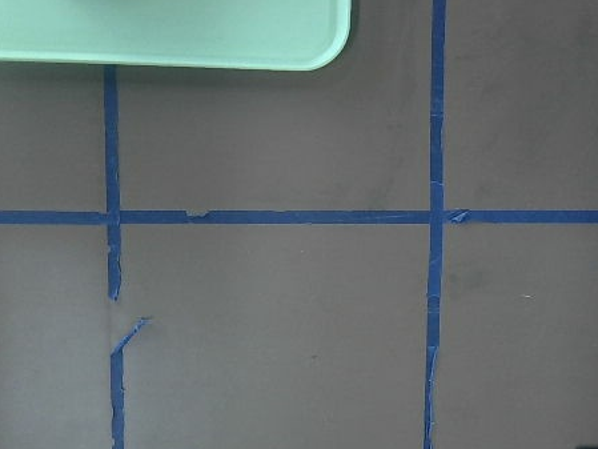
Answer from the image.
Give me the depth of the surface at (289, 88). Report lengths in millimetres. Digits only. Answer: 464
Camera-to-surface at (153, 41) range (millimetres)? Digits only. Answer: 462
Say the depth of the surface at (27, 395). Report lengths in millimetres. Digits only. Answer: 482
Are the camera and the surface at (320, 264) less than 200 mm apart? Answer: No.
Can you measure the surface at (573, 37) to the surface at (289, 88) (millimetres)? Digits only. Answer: 216
